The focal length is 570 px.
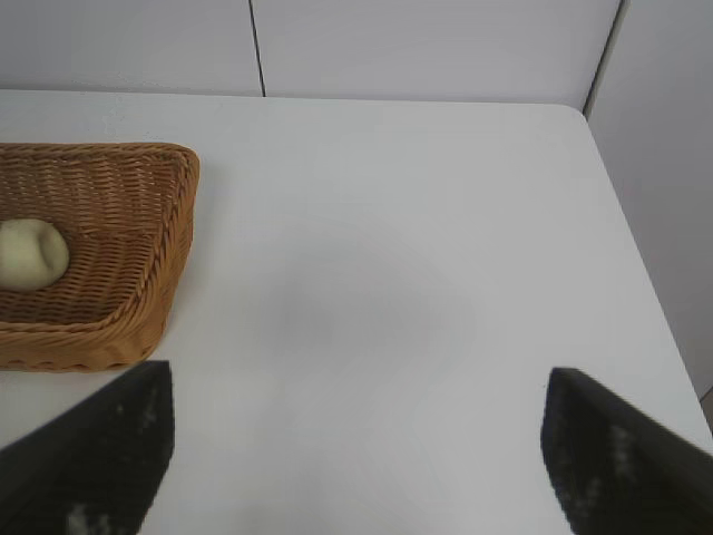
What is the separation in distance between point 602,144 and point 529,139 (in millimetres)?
134

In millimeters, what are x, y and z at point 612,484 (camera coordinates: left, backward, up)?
(-42, -96, -37)

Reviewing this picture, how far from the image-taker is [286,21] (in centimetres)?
60.0

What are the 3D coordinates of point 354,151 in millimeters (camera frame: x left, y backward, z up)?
(2, -586, 108)

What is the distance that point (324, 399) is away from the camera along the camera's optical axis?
1.297 feet

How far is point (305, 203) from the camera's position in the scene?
53.6 cm

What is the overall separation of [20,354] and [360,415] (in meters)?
0.224

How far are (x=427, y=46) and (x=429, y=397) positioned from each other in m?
0.387

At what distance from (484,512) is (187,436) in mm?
192

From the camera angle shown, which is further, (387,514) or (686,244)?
(686,244)

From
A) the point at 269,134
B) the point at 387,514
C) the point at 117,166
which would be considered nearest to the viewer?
the point at 387,514

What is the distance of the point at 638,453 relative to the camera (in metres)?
0.088

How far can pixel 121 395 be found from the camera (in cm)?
10.1

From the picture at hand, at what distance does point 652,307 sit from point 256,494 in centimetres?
31.9

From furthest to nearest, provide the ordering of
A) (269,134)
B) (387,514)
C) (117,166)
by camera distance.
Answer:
1. (269,134)
2. (117,166)
3. (387,514)

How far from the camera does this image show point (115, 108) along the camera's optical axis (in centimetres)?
65.0

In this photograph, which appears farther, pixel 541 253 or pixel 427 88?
pixel 427 88

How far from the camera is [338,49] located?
2.034 feet

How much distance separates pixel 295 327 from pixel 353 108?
29.9cm

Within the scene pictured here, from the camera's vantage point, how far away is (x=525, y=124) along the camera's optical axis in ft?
2.003

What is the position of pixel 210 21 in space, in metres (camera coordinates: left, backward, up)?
(0.152, -0.604, 0.245)

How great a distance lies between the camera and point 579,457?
10.7 cm

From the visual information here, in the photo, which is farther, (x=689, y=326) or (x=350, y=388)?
(x=689, y=326)
